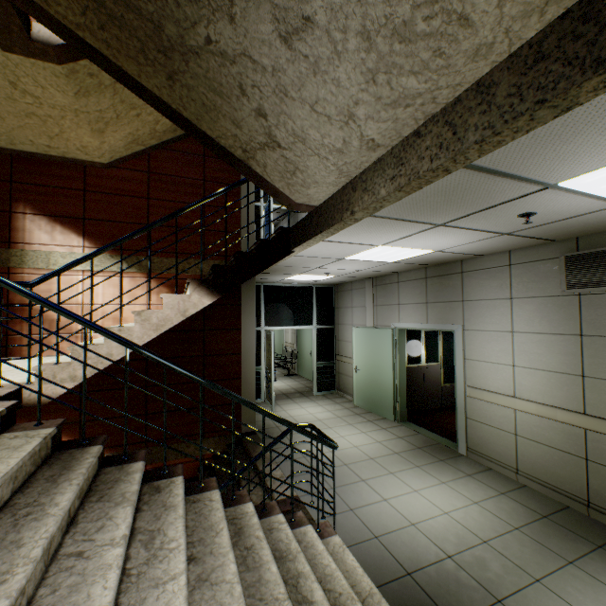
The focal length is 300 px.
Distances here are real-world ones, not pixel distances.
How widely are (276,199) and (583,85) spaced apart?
244 centimetres

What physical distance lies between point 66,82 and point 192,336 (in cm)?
405

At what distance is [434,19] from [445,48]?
12cm

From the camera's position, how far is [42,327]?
2311 mm

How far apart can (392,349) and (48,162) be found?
24.1 ft

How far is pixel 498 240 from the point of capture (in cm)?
382

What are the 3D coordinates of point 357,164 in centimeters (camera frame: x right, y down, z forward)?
(41, -104, 226)

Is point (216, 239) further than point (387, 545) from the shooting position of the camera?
Yes

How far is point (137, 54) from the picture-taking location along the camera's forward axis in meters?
2.24

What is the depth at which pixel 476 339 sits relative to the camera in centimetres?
492

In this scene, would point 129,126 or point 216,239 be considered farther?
point 216,239

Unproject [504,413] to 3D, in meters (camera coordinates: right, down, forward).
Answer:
(2.99, 1.64, 4.50)

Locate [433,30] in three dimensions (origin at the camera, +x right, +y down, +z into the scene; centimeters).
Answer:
(54, -114, 127)

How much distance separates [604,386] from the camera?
3441mm

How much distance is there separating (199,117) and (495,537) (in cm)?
505

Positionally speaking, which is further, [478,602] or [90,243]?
[90,243]

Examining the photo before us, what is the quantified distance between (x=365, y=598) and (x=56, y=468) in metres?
2.46

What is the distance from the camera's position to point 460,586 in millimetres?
2648

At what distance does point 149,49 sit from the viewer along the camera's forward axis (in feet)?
7.04

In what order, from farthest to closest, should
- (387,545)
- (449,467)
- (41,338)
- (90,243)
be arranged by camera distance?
(90,243) > (449,467) > (387,545) > (41,338)

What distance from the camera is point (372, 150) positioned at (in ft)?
6.78

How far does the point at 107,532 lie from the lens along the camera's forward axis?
5.34 ft

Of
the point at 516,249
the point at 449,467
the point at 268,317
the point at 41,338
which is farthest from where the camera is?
the point at 268,317
